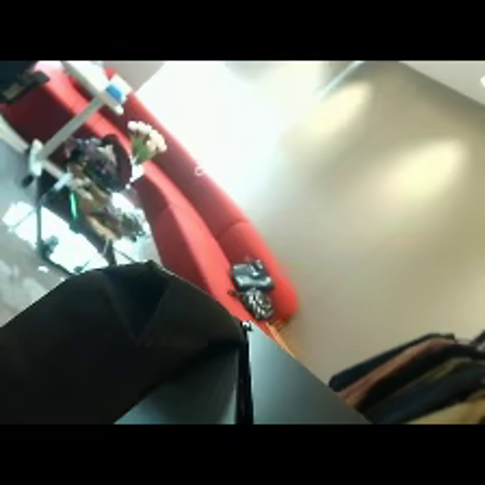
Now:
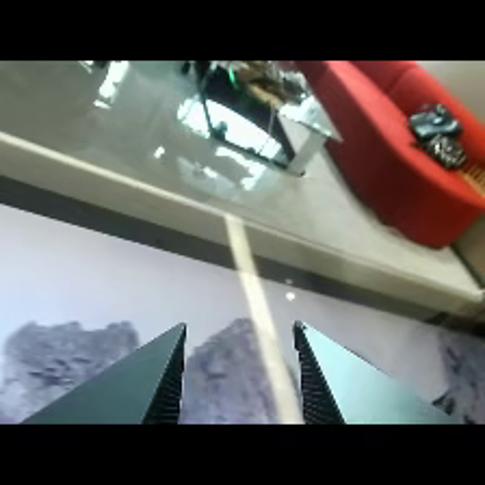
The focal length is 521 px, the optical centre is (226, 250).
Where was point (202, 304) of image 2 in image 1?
out of view
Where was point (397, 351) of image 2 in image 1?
out of view
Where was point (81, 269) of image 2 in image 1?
out of view
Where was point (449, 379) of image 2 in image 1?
out of view
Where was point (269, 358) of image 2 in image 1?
out of view
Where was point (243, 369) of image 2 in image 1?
out of view
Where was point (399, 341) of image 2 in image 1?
out of view
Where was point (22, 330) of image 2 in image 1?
out of view
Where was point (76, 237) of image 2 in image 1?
out of view
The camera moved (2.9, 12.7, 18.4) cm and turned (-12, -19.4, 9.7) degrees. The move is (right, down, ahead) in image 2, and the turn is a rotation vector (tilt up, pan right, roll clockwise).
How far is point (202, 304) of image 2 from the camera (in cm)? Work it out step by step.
Same point in image 1: out of view, so can't triangulate
Depth ≈ 59.0 cm
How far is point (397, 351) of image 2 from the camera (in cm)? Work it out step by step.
Same point in image 1: out of view, so can't triangulate
Depth ≈ 72.3 cm
